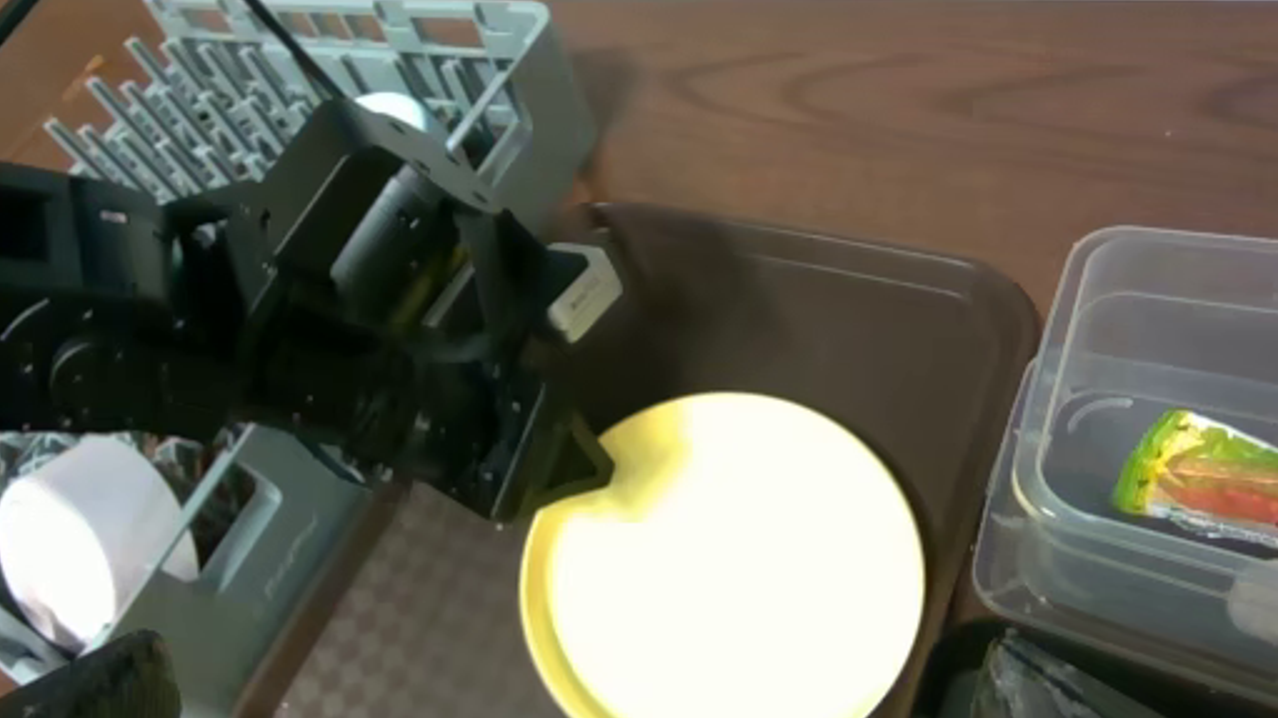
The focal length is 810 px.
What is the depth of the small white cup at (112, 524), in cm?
41.8
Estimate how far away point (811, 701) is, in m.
0.348
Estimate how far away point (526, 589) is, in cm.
40.5
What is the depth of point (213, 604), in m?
0.407
